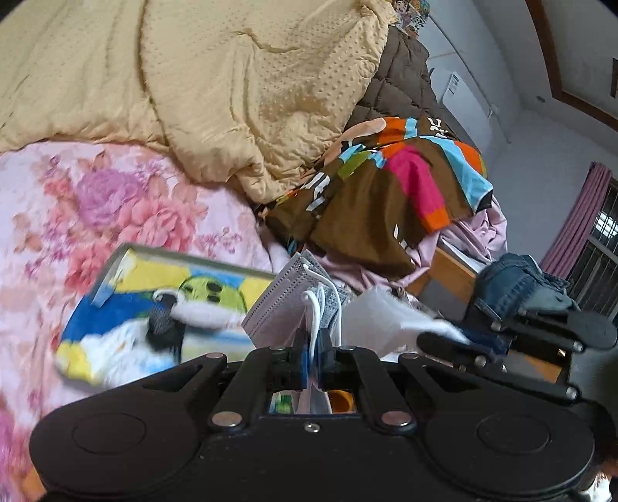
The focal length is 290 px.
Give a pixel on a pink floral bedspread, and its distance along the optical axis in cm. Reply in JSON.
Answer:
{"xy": [96, 201], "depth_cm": 37.4}

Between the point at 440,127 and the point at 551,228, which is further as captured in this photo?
the point at 551,228

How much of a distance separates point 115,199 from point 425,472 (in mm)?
529

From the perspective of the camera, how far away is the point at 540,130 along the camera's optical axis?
198.0cm

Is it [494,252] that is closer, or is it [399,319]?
[399,319]

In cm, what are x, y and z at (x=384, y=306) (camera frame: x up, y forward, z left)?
(-2.6, 19.1, -4.8)

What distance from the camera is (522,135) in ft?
7.004

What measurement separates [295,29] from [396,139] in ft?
1.592

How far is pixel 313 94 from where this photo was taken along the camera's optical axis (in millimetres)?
591

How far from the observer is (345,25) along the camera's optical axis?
0.569 metres

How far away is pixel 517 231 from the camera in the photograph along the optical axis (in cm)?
226.8

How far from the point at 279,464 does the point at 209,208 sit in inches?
21.46

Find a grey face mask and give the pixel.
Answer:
(284,305)

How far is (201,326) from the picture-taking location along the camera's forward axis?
268mm

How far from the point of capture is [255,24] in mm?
624

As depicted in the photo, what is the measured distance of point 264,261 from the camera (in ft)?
1.761

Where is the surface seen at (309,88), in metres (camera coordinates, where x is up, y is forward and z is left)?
(0.424, 0.591, 0.008)

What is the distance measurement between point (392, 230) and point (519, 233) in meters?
2.555

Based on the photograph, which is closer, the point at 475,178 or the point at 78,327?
the point at 78,327

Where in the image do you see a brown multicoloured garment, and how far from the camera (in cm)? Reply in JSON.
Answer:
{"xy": [386, 193], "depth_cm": 49.9}
